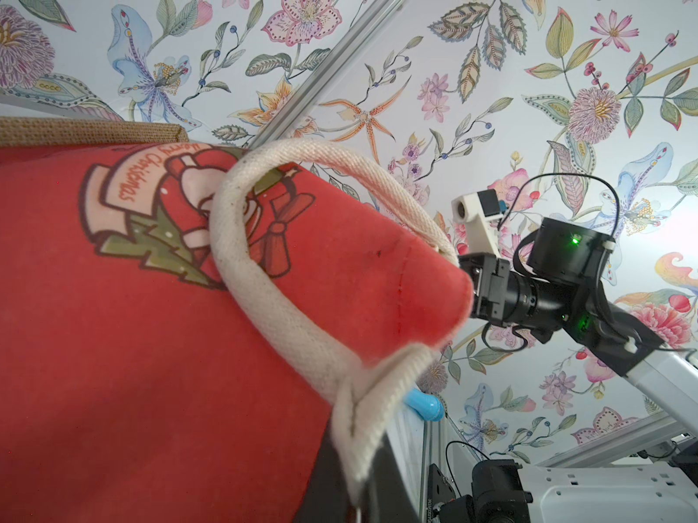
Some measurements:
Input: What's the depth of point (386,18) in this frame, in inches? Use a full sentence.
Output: The z-distance from the camera to point (386,18) is 25.1 in.
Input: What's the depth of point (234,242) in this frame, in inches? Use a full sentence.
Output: The z-distance from the camera to point (234,242) is 4.9 in.
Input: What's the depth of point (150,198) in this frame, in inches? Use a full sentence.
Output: The z-distance from the camera to point (150,198) is 5.0 in.
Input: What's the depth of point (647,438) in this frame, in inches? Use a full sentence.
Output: The z-distance from the camera to point (647,438) is 24.4 in.
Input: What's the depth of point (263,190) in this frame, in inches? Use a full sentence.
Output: The z-distance from the camera to point (263,190) is 5.7 in.
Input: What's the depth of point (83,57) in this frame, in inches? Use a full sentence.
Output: The z-distance from the camera to point (83,57) is 15.0 in.
